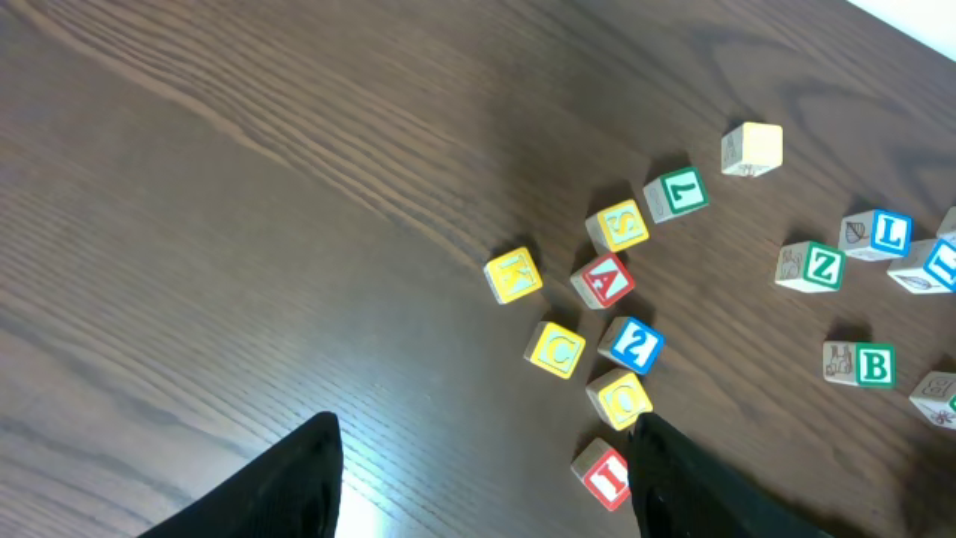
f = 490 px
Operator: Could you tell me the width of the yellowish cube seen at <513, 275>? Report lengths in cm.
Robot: ~3.2 cm.
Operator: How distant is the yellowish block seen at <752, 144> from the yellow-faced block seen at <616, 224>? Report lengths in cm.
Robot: ~12.1 cm.
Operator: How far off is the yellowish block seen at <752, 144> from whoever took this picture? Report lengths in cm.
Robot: ~35.2 cm.
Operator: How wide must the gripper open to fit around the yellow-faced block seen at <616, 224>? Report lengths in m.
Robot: ~0.036 m.
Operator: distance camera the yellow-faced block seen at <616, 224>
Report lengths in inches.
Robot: ~13.3 in.
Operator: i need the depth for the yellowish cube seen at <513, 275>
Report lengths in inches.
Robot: ~13.0 in.
